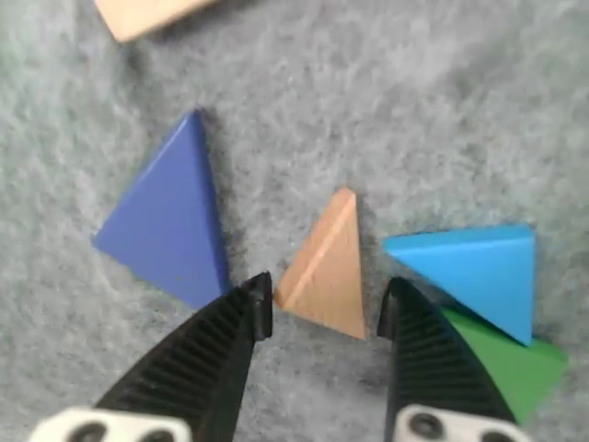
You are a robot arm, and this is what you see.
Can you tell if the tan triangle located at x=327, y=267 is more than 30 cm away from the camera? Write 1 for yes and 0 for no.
0
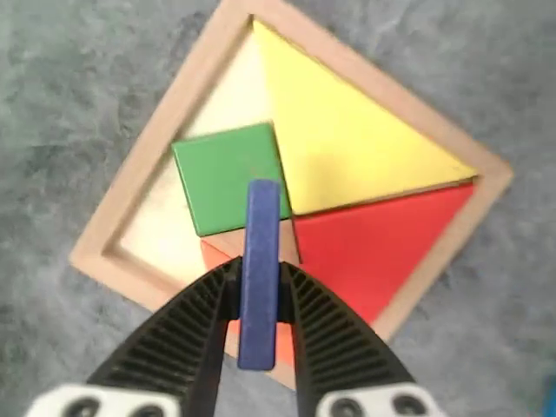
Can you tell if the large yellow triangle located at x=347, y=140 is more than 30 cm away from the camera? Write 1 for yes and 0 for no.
0
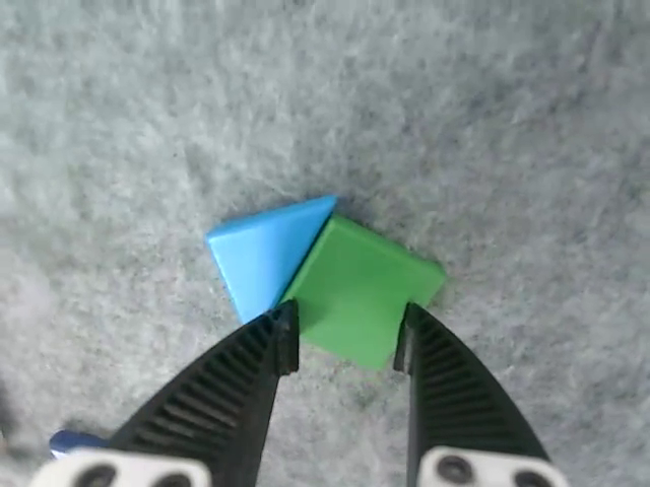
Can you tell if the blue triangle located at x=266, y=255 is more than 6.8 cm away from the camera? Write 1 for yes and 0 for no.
1
